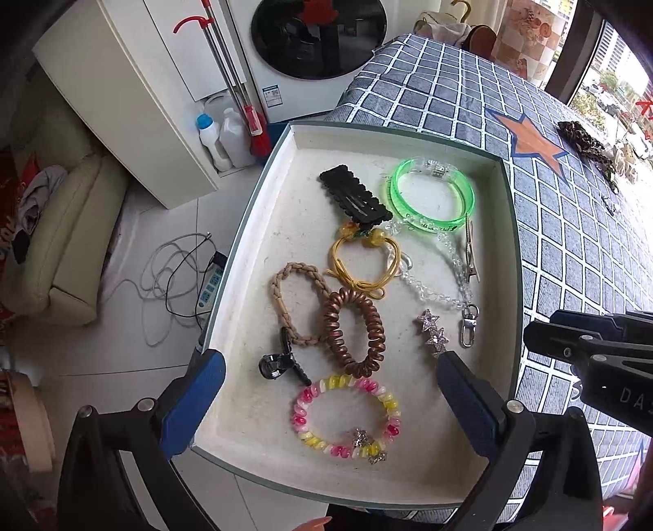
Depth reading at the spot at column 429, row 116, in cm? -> 25.0 centimetres.
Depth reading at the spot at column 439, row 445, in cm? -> 14.4 centimetres.
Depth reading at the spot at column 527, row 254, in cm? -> 18.5 centimetres.
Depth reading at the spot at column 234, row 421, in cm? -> 16.3 centimetres.
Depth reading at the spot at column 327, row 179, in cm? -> 21.4 centimetres.
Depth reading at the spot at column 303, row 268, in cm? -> 18.7 centimetres.
